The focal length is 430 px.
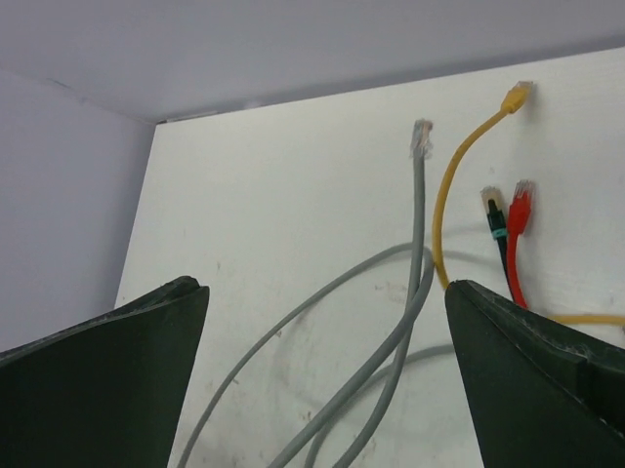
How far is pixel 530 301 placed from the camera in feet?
0.983

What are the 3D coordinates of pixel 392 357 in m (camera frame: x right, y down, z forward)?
(0.071, 0.109, 0.372)

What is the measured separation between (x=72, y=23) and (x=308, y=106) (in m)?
0.272

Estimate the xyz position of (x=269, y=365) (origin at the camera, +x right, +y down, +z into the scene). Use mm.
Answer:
(-48, 147, 479)

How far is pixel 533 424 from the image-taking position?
0.281ft

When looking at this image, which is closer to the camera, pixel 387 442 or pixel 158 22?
pixel 387 442

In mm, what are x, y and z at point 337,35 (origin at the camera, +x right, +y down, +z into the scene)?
(23, -179, 379)

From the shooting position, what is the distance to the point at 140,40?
1.565 feet

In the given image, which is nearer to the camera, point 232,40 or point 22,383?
point 22,383

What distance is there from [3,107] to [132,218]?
267 mm

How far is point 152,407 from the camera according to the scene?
108mm

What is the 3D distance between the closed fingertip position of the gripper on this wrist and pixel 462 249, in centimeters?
23.0

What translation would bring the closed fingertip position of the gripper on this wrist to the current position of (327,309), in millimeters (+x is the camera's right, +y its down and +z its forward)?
(12, 59, 285)

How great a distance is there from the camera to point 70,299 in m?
0.773

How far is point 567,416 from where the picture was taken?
73 mm

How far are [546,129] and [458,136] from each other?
7.3 centimetres

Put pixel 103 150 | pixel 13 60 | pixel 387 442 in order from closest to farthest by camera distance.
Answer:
pixel 387 442, pixel 13 60, pixel 103 150

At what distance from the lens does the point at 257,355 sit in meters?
0.496

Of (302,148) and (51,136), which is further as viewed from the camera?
(51,136)

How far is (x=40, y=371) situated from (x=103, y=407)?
0.020 metres

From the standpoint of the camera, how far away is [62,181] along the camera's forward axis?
74.8 cm

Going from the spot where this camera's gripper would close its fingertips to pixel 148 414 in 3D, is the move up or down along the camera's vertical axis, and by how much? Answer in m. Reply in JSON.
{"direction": "down", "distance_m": 0.027}

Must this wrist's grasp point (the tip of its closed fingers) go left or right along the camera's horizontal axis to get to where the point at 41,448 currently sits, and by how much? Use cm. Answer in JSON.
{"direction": "left", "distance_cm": 4.7}

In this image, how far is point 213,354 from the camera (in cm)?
55.5

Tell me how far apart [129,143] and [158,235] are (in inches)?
8.56

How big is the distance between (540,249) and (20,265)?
77.0cm

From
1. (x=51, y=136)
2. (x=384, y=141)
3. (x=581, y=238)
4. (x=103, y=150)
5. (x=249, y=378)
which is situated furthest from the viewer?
(x=103, y=150)
